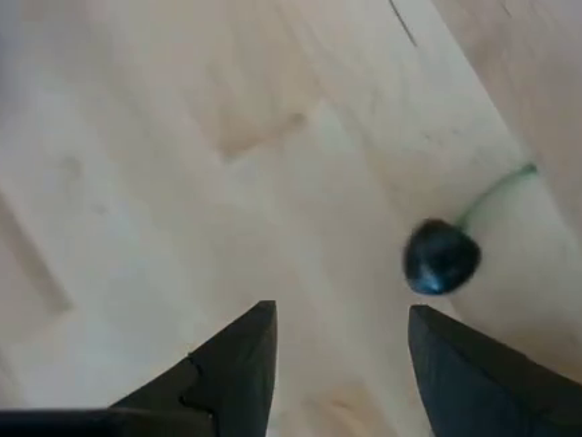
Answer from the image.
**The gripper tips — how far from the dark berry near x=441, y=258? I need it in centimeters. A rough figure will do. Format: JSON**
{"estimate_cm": 4}

